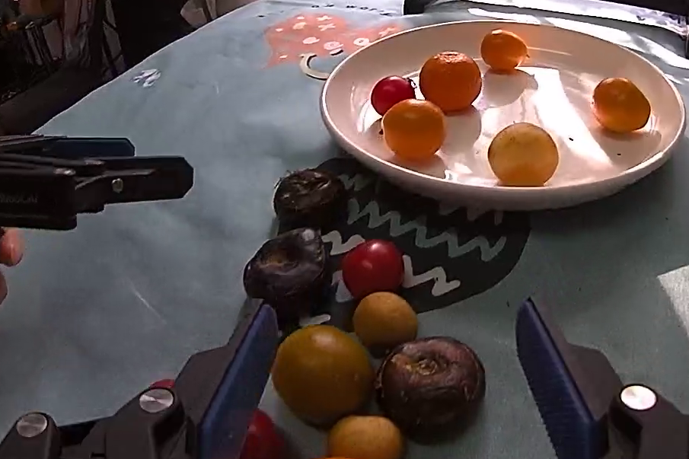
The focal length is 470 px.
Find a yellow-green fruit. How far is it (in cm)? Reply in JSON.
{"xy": [323, 369], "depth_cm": 15.7}
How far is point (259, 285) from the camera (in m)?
0.210
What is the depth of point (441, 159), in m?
0.294
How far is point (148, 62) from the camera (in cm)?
49.5
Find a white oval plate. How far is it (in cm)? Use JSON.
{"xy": [559, 74], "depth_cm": 37.8}
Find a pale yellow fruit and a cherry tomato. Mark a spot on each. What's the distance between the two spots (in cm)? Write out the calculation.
Pale yellow fruit: pixel (361, 438), depth: about 14.3 cm
Cherry tomato: pixel (374, 266), depth: about 21.0 cm
Difference in the image plane: about 5.0 cm
Depth difference = 21.0 - 14.3 = 6.7 cm
Distance = sqrt(difference in the image plane^2 + depth difference^2) = sqrt(5.0^2 + 6.7^2) = 8.4 cm
